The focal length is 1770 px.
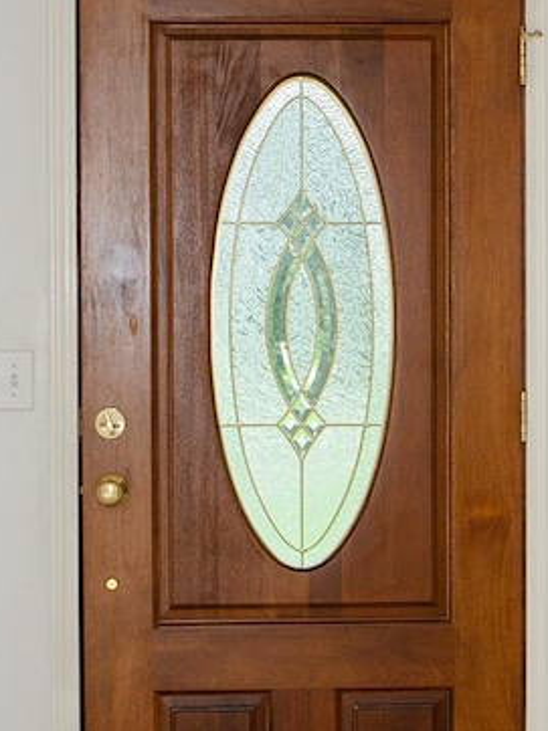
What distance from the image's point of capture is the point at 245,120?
3.74m

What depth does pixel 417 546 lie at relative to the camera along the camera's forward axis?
3802 mm

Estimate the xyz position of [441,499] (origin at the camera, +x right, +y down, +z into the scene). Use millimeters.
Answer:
(360, 288, 3801)

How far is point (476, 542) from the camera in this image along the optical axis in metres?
3.79

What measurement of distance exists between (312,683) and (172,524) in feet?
1.49

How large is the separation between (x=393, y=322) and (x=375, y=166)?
33cm

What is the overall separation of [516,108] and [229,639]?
129 cm

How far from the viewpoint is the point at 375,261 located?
3.78 meters

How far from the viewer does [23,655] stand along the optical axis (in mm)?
3789

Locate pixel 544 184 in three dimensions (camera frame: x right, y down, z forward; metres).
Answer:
(0.57, -0.38, 3.73)

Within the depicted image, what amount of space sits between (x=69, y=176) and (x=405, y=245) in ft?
2.37

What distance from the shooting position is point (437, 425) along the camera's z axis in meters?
3.79

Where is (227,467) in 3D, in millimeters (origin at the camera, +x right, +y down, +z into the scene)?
(-98, 217, 3791)

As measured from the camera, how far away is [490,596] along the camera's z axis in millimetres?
3798

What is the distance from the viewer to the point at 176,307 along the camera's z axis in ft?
12.4

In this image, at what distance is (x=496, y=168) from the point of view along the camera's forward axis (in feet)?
12.3

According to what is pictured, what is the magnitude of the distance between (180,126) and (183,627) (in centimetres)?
106

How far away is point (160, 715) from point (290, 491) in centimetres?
55
